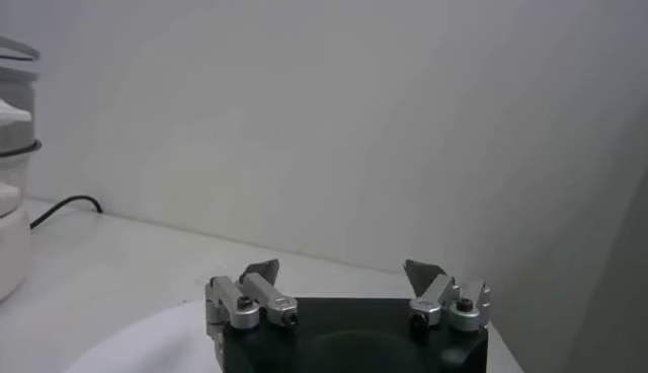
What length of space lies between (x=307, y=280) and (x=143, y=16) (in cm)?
47.8

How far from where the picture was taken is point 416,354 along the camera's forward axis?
0.129 m

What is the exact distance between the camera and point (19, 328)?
28.6 centimetres

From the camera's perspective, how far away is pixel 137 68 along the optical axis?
21.09 inches

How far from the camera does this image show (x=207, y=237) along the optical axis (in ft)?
1.829

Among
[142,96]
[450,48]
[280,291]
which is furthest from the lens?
[142,96]

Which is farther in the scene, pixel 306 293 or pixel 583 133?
pixel 583 133

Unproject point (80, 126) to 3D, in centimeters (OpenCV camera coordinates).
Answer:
(-42.0, -10.9, 56.5)

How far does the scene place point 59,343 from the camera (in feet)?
0.911

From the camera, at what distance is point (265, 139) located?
0.531m

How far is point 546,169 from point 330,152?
1.058 feet

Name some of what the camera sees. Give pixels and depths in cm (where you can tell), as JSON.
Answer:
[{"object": "black cable", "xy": [60, 205]}, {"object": "plate", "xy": [122, 345], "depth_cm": 25.5}]

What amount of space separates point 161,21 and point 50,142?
0.956ft

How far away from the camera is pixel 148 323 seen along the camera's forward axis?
0.911 feet

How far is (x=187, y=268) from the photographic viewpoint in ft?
1.451

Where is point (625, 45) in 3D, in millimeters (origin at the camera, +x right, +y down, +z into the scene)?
(401, -196, 450)

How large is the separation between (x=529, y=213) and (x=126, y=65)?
2.221ft

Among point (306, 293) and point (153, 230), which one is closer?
point (306, 293)
